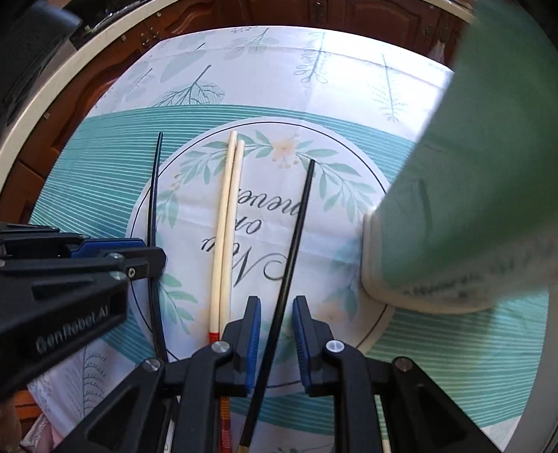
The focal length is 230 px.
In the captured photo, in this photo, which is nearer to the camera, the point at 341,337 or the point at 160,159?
the point at 341,337

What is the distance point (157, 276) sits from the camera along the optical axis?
139 millimetres

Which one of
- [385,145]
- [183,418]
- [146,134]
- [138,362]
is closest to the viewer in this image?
[183,418]

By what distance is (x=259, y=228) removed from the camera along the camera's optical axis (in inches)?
5.75

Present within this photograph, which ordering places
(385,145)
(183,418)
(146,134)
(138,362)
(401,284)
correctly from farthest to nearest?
(146,134), (385,145), (138,362), (401,284), (183,418)

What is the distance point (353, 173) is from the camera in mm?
156

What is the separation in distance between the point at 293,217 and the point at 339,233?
0.102 feet

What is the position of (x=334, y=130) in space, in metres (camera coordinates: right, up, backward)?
(0.045, 0.079, -0.171)

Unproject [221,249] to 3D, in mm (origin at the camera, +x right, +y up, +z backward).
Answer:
(-36, -14, -140)

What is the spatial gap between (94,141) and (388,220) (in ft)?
1.071

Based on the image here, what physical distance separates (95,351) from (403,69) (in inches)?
17.63

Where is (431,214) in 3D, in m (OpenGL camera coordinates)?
(0.052, 0.005, -0.065)

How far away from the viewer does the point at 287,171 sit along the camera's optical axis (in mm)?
160

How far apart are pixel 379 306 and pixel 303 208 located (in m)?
0.079

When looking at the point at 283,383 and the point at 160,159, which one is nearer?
the point at 283,383

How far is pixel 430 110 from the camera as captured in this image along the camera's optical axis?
18.3 centimetres

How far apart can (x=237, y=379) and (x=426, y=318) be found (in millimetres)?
123

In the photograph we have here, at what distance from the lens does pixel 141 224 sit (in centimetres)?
15.5

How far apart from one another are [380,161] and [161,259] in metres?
0.173

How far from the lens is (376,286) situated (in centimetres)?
11.6

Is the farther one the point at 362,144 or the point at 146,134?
the point at 146,134

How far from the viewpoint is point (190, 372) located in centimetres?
6.0

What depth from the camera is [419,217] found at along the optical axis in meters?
0.074
